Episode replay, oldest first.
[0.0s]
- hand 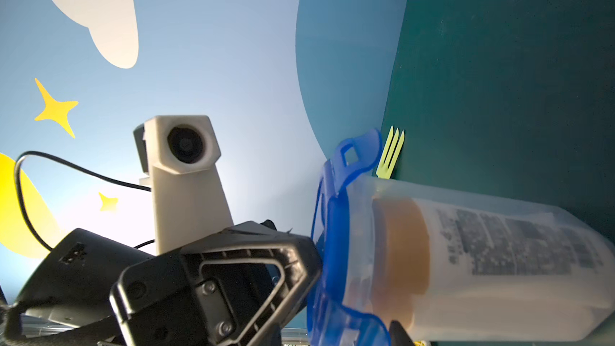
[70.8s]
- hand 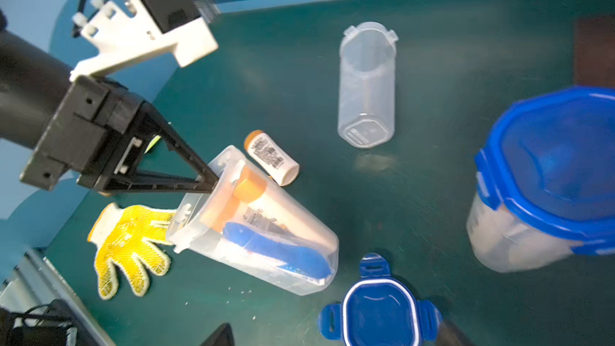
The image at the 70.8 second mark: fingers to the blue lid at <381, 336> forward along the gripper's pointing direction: 4.1 inches
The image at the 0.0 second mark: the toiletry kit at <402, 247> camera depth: 3.9 inches
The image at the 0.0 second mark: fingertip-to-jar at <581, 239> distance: 5.0 inches
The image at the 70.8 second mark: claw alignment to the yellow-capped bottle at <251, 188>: Left 2.5 inches, then up 0.4 inches
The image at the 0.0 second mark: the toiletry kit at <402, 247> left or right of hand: Right
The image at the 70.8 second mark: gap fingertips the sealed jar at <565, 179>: 5.8 inches
